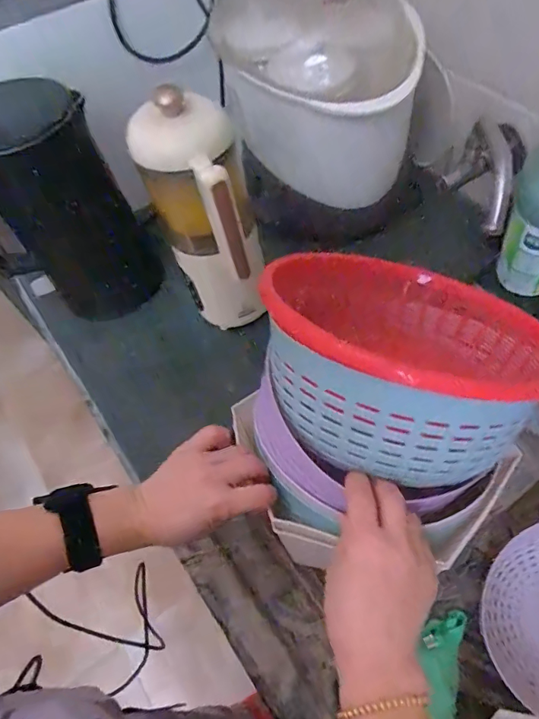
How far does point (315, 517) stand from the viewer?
0.372 m

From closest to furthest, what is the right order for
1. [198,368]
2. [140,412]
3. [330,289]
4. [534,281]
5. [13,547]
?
[13,547]
[330,289]
[534,281]
[198,368]
[140,412]

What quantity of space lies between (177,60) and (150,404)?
50.9 cm

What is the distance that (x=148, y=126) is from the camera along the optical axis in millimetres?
505

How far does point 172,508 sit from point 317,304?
0.784 feet

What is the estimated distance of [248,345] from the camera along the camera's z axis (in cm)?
71.2

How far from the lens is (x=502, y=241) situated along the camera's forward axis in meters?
0.608

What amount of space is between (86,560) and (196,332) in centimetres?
39.8

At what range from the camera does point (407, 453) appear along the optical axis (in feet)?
1.058

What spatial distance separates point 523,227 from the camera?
1.809ft

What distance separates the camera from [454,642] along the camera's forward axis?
1.839ft

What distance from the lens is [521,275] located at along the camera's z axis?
1.920 feet

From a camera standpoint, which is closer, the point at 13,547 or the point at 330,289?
the point at 13,547

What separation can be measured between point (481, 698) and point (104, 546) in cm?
50.9

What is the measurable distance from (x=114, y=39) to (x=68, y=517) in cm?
70.5

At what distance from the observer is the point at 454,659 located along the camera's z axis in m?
0.548

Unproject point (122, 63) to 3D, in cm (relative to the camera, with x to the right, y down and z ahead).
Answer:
(-21.8, -44.5, 85.5)

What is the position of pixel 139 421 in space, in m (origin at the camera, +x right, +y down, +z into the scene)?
(-0.219, 0.122, 0.843)

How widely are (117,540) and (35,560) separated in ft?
0.185

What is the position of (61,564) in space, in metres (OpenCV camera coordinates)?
(-0.158, 0.164, 0.366)

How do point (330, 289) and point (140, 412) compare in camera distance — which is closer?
point (330, 289)

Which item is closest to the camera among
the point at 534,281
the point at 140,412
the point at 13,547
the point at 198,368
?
the point at 13,547
